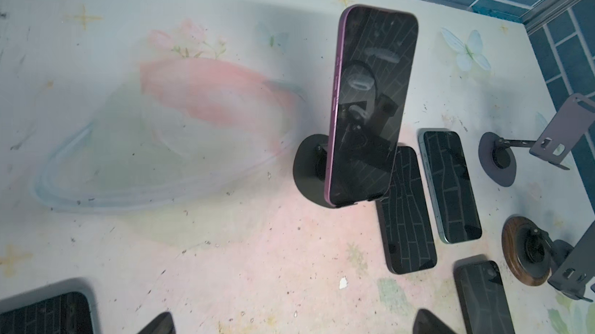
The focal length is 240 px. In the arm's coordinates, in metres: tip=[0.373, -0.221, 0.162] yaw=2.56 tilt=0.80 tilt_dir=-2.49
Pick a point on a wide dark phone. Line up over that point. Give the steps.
Wide dark phone: pixel (403, 214)
Going straight down, the gripper lands at: (236, 282)
Error right in the image ≈ 0.198 m
Error up in the image ≈ 0.069 m
Image right, in the arm's axes = (cos(yaw), sin(yaw)) = (cos(2.56), sin(2.56)) = (-0.836, 0.549)
Image up, in the arm's axes = (-sin(yaw), cos(yaw)) = (-0.549, -0.836)
Move = error right × image right + error up × image up = 0.198 × (-0.836, 0.549) + 0.069 × (-0.549, -0.836) = (-0.203, 0.051) m
Goal = tip + move = (0.373, -0.221) + (-0.203, 0.051) = (0.170, -0.170) m
Distance to move = √((-0.203)² + 0.051²) = 0.209 m
Lined up before the move (within 0.02 m)? 0.209 ≥ 0.02, so no
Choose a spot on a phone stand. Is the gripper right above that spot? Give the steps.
Phone stand: pixel (579, 112)
Going straight down, the gripper lands at: (236, 282)
Error right in the image ≈ 0.403 m
Error up in the image ≈ 0.187 m
Image right, in the arm's axes = (cos(yaw), sin(yaw)) = (cos(2.56), sin(2.56)) = (-0.836, 0.549)
Image up, in the arm's axes = (-sin(yaw), cos(yaw)) = (-0.549, -0.836)
Move = error right × image right + error up × image up = 0.403 × (-0.836, 0.549) + 0.187 × (-0.549, -0.836) = (-0.440, 0.065) m
Goal = tip + move = (0.373, -0.221) + (-0.440, 0.065) = (-0.067, -0.156) m
Distance to move = √((-0.440)² + 0.065²) = 0.445 m
Lined up (within 0.02 m)? 0.445 ≥ 0.02, so no
